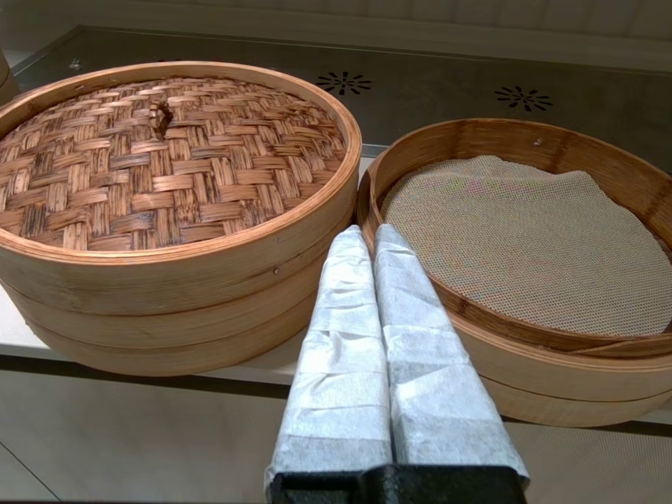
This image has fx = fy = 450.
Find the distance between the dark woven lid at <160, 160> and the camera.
approx. 0.300m

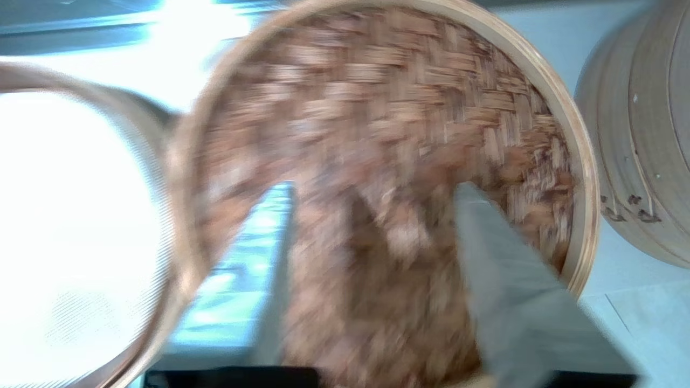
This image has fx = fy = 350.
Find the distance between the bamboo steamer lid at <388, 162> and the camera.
approx. 0.224m

